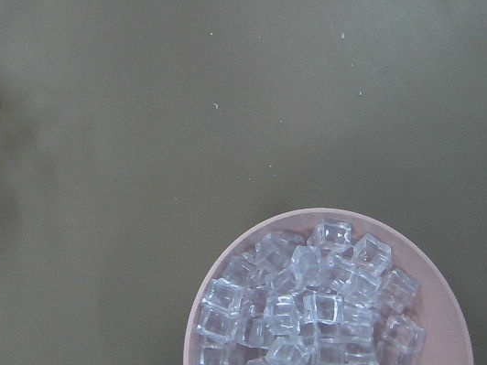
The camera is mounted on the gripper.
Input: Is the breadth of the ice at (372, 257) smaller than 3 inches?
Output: Yep
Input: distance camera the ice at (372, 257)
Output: 13.0 inches
